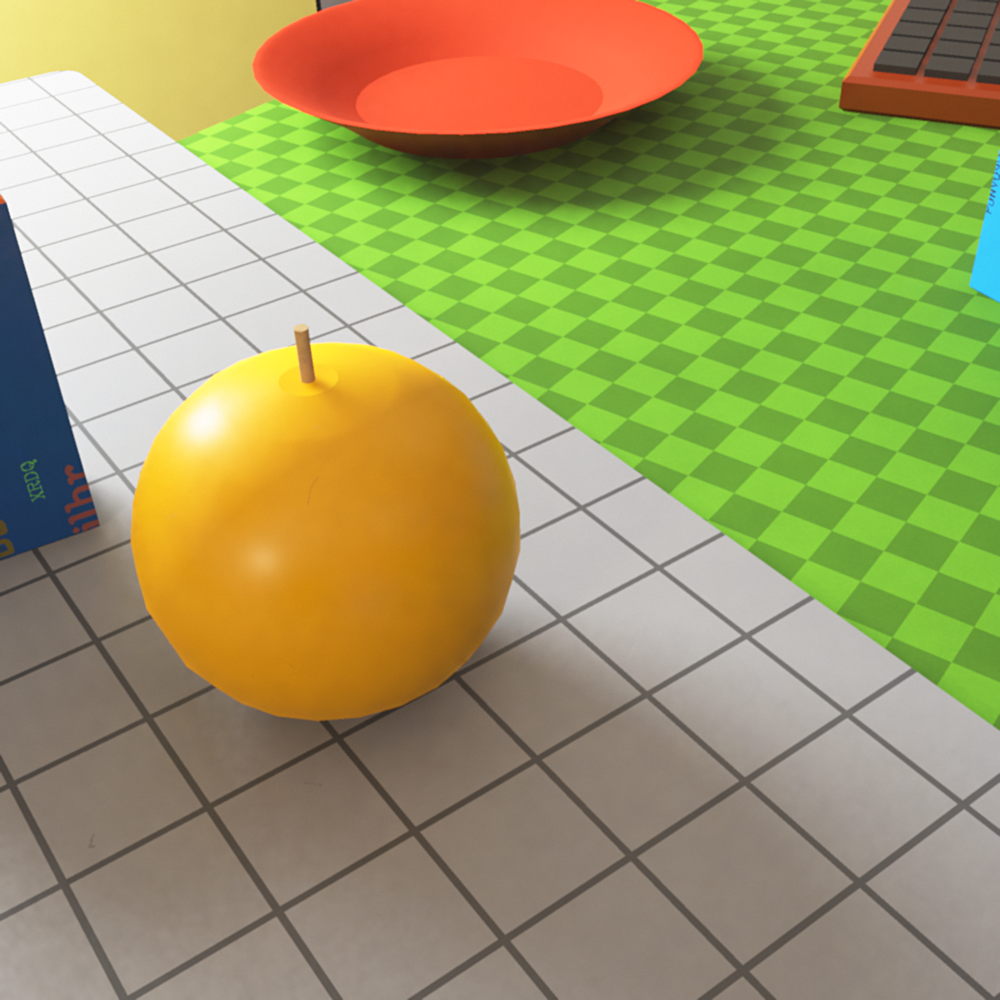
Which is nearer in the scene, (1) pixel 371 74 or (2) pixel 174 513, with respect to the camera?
(2) pixel 174 513

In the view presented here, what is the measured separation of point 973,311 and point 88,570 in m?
0.254

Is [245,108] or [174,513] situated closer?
[174,513]

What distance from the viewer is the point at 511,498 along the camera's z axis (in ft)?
0.744

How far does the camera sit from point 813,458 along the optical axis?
0.309 metres

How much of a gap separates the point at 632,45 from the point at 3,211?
33.8 centimetres

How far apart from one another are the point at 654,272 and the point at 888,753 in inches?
7.76

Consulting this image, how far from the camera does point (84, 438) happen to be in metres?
0.320

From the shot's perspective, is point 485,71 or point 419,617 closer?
point 419,617

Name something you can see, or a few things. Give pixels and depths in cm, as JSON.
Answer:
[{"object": "plate", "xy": [477, 70], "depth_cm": 52.6}]

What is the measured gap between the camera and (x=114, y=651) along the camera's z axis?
25.9cm

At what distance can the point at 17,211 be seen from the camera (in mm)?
431

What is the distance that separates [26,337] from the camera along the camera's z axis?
0.258m

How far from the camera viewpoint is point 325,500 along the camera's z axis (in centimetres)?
20.1

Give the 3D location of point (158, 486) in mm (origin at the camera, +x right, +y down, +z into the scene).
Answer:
(-58, -2, 212)

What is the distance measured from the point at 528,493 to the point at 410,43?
315 millimetres

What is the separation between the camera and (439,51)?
0.540 meters

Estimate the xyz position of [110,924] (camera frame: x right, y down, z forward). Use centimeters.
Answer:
(-6.4, 7.0, 20.7)
